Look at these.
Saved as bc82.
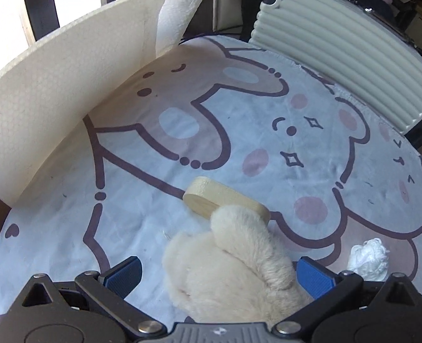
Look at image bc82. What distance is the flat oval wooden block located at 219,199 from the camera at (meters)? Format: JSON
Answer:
{"answer_m": 0.224}
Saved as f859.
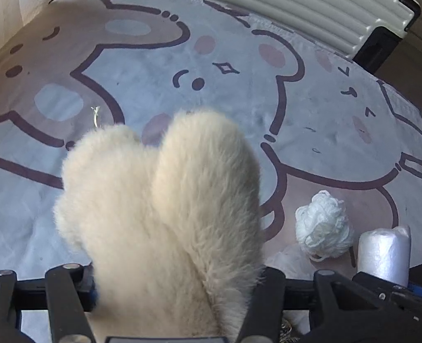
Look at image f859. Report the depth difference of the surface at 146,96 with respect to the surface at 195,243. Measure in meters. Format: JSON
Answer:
{"answer_m": 0.238}
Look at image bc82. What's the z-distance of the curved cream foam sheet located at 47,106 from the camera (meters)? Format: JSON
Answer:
{"answer_m": 0.238}
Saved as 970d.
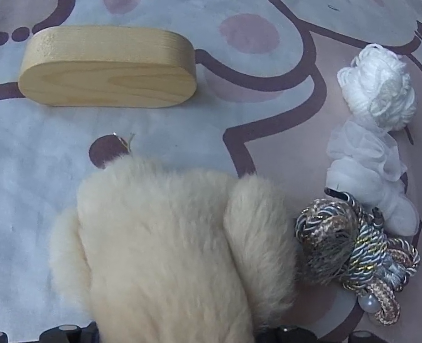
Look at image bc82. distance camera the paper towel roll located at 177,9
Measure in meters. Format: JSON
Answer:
{"answer_m": 0.347}
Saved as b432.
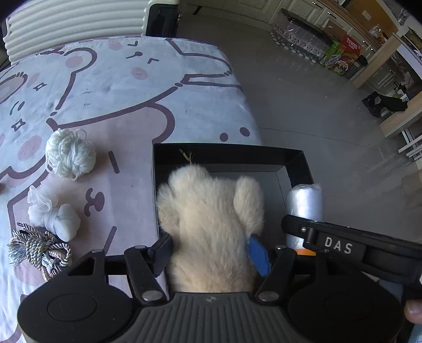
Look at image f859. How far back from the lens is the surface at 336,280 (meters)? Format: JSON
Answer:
{"answer_m": 0.091}
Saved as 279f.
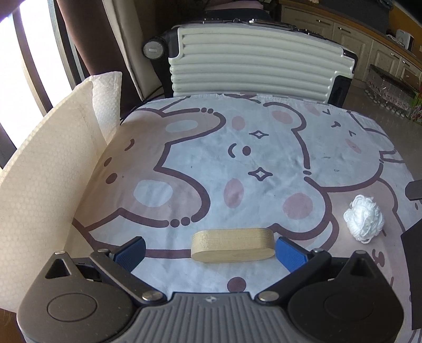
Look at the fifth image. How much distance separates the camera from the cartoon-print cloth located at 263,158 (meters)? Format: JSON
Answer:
{"answer_m": 0.313}
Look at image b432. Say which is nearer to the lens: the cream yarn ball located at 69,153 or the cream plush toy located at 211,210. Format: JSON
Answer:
{"answer": "cream plush toy"}
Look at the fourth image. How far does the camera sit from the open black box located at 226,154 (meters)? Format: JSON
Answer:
{"answer_m": 0.228}
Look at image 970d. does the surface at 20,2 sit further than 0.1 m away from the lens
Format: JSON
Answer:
{"answer": true}
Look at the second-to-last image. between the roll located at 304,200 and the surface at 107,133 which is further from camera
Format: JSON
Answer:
{"answer": "surface at 107,133"}
